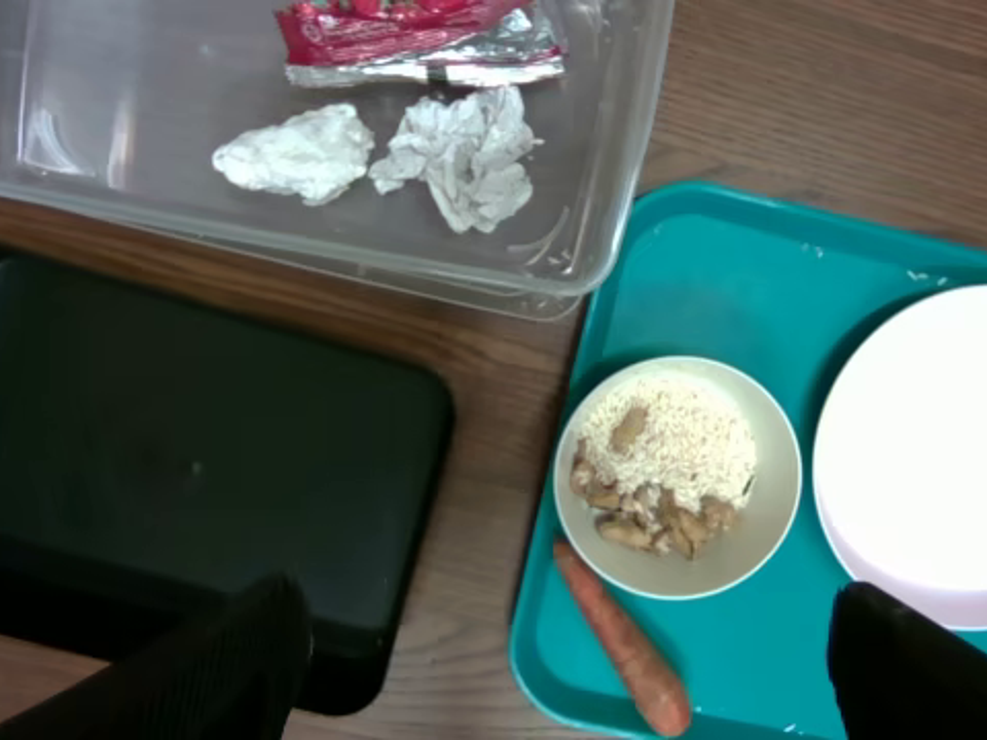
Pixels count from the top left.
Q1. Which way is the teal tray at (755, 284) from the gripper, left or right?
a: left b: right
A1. b

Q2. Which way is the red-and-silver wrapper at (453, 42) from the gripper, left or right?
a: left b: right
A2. a

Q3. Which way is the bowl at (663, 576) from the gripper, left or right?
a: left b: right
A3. b

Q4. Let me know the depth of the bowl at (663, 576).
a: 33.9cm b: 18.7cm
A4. a

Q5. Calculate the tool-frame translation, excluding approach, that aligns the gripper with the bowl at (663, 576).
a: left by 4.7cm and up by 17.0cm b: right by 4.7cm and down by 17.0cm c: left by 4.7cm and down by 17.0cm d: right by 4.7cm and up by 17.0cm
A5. b

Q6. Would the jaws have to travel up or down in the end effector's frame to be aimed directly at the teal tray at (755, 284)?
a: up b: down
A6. b

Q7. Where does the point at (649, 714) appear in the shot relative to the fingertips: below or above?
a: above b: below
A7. b

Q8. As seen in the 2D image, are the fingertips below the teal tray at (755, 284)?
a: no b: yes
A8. b

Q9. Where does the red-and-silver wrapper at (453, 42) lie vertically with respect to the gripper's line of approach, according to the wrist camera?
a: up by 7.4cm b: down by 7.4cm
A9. a

